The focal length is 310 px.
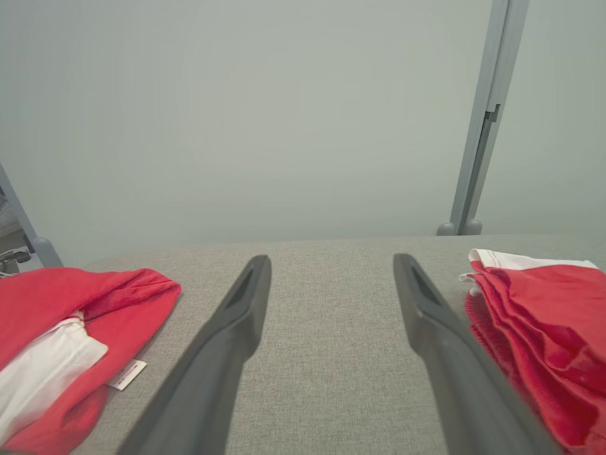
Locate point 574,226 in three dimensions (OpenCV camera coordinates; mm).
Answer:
(689, -5, 700)

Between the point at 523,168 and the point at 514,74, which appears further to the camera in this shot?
the point at 523,168

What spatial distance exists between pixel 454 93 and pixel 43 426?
0.712m

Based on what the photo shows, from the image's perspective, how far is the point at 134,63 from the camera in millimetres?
593

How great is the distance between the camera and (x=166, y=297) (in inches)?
12.64

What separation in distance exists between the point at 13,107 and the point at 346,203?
67.2 cm

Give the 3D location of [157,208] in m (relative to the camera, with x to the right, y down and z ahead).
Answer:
(-0.316, -0.041, 0.726)

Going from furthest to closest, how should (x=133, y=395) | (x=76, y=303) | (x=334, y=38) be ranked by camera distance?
(x=334, y=38) → (x=76, y=303) → (x=133, y=395)

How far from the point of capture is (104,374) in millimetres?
233

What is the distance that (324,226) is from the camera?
0.730m

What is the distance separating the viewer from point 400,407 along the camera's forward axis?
7.85 inches

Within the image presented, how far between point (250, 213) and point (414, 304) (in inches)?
26.07

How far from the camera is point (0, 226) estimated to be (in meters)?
1.302

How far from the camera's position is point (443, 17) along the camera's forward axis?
1.725ft

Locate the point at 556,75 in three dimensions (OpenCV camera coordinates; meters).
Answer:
(0.499, -0.303, 0.554)

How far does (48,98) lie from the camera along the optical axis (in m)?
0.624

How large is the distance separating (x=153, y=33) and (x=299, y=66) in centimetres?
25.4

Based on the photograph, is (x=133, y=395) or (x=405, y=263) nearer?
(x=405, y=263)

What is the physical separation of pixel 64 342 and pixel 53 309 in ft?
0.108

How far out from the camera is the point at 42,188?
715 millimetres

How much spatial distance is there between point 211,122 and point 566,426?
0.664 meters

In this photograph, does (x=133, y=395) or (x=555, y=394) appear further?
(x=133, y=395)

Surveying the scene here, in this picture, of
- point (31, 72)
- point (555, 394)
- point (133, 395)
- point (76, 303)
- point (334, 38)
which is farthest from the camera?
point (31, 72)
